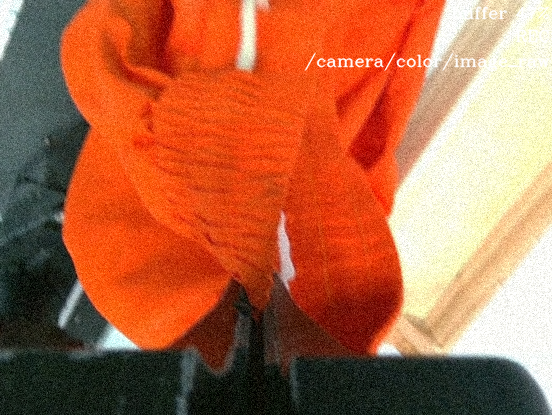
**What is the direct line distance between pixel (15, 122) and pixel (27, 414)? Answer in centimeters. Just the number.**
30.7

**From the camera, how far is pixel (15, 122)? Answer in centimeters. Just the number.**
27.8

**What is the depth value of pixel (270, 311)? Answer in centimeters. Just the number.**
9.8

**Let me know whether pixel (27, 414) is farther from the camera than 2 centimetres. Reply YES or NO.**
YES.

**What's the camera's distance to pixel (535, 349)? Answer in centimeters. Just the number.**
72.0

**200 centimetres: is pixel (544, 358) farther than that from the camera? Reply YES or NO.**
NO.

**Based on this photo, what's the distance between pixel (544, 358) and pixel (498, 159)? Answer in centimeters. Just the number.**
44.7

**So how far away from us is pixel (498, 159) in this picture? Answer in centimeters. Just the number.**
47.5

